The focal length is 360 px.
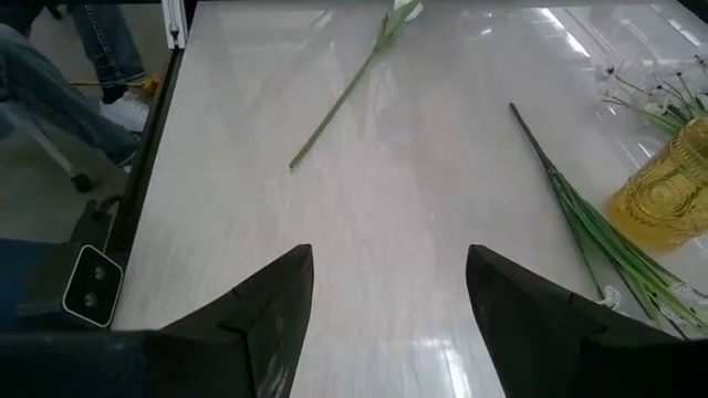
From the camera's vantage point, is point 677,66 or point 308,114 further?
point 677,66

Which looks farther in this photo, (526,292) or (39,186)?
(39,186)

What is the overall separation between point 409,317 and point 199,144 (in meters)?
0.249

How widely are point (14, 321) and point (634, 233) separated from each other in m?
0.422

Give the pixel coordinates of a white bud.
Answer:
(401, 13)

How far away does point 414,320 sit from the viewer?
24.9cm

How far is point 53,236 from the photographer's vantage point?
106.5 cm

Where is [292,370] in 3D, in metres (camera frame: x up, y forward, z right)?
(-0.041, 0.085, -0.016)

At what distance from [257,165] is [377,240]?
0.437 ft

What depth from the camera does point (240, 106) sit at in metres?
0.375

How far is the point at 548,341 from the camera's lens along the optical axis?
0.068m

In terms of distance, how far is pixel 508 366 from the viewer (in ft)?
0.268

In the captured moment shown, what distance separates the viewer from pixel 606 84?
42.1 centimetres

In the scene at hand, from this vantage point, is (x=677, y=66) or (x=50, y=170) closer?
(x=677, y=66)

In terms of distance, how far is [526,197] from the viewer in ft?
1.042

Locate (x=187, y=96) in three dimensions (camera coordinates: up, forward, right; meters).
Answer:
(0.112, 0.381, -0.184)

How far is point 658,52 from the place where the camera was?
46.5cm

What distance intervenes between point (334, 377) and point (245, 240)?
0.405ft
